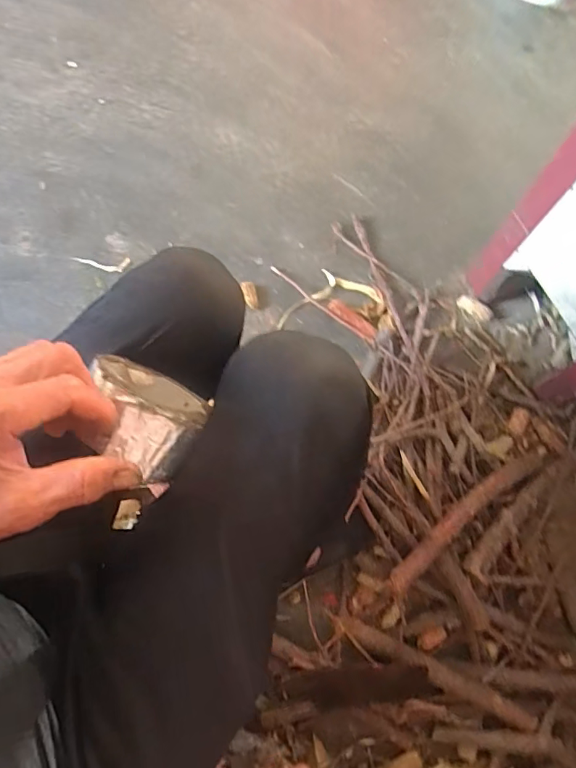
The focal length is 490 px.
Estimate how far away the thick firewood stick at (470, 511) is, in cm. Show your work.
Endpoints: (390, 587), (535, 452)
Actual span ≈ 31.0 cm
Span in pixels = sqrt((535 - 390)^2 + (587 - 452)^2) = 198 px
Depth = focal length * actual span / span in pixels = 490 * 31.0 / 198 = 76.7 cm
